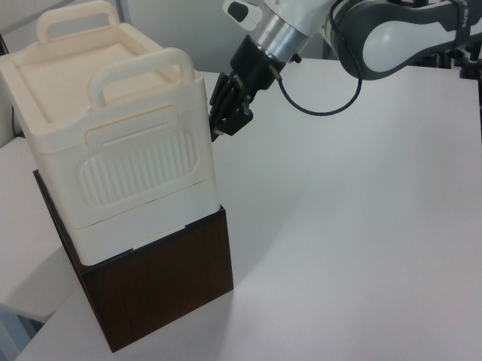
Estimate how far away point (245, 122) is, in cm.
71.1
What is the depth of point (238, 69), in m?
0.69
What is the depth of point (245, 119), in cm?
70.5
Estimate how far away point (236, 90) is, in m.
0.72
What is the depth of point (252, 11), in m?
0.67
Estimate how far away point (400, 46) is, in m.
0.59
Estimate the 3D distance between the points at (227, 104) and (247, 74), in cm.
6.3
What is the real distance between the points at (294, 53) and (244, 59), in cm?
7.5
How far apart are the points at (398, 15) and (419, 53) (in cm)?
6.6
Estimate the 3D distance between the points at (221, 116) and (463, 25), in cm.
36.6
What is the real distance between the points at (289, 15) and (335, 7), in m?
0.07
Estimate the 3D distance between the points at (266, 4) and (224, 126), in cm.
19.3
